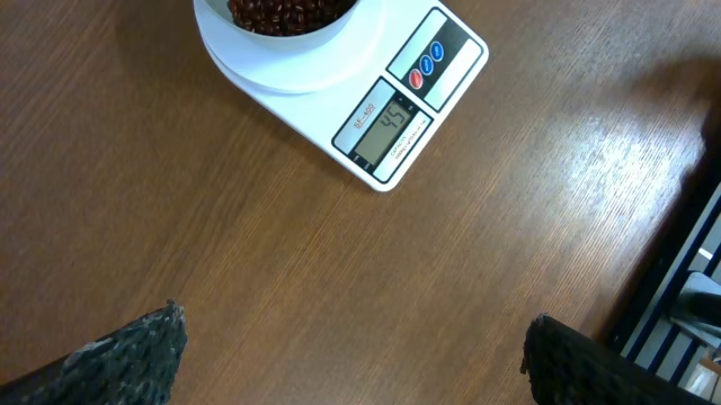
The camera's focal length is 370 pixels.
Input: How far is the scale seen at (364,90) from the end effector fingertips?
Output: The gap from the gripper tips to the scale seen at (364,90) is around 9.0 in.
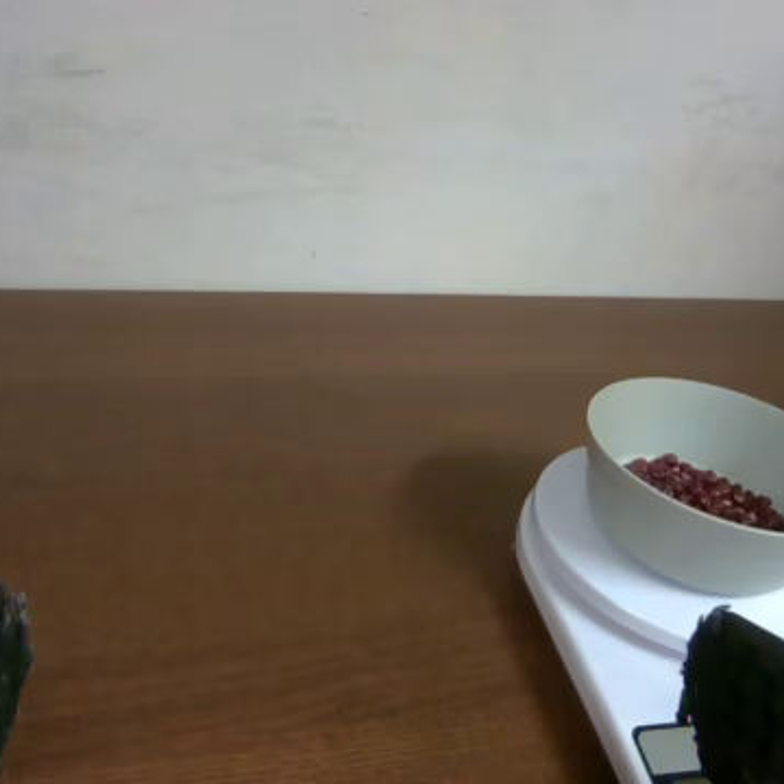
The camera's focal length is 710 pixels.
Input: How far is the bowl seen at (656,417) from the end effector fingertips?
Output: The gap from the gripper tips to the bowl seen at (656,417) is around 12.2 in.
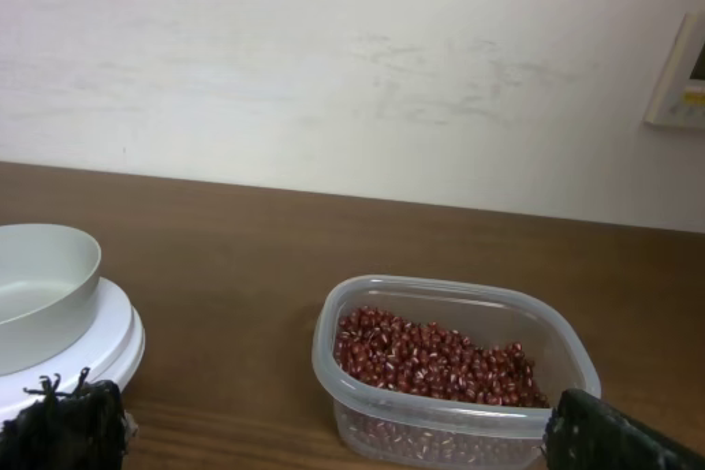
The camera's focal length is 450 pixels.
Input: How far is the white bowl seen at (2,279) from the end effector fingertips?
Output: The gap from the gripper tips to the white bowl seen at (2,279) is around 13.0 in.
